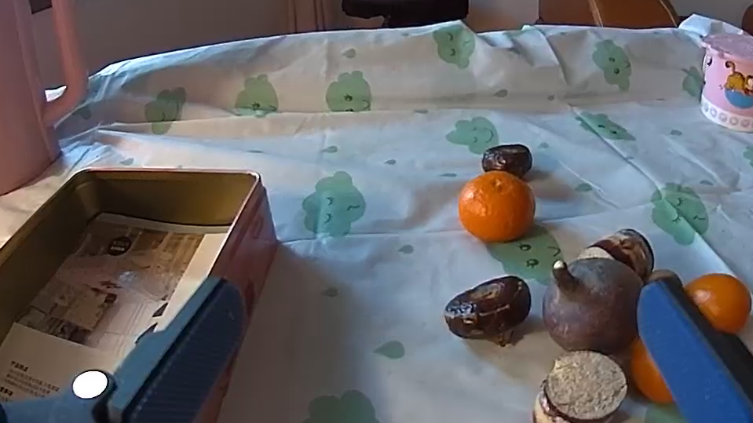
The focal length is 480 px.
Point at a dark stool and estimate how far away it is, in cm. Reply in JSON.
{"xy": [402, 5], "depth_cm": 204.1}
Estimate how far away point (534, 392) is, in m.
0.187
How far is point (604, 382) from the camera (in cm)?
16.1
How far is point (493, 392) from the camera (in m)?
0.188
